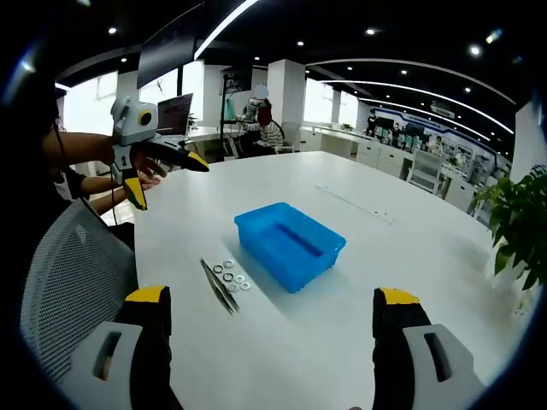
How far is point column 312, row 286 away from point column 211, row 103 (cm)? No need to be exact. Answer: Approx. 456 centimeters.
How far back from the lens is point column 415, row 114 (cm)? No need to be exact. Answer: Approx. 415 centimeters.
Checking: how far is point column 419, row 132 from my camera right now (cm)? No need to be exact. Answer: Approx. 339 centimeters.
